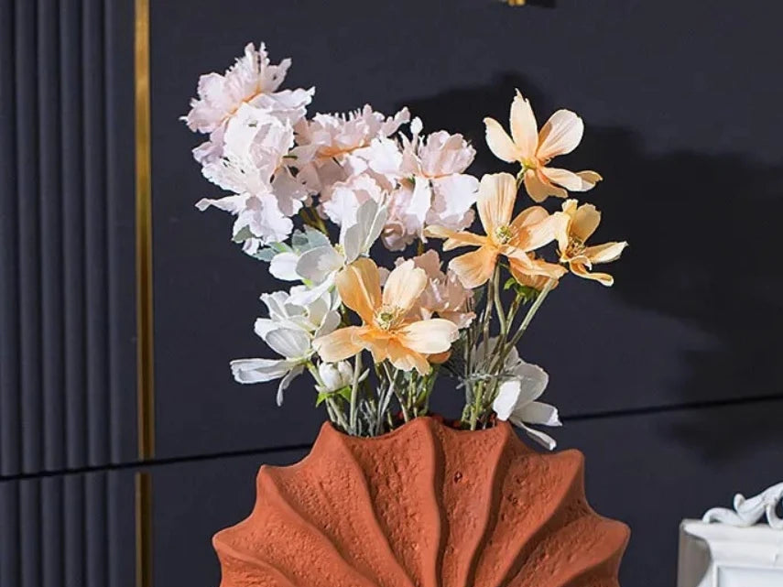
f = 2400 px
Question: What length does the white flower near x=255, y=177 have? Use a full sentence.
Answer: Judging from the image, the white flower near x=255, y=177 is about 8 cm long.

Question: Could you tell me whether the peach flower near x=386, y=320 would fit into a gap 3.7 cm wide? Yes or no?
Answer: No.

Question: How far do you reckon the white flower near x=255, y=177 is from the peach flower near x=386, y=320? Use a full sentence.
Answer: Taking depth into account, the white flower near x=255, y=177 and the peach flower near x=386, y=320 are 11 cm apart.

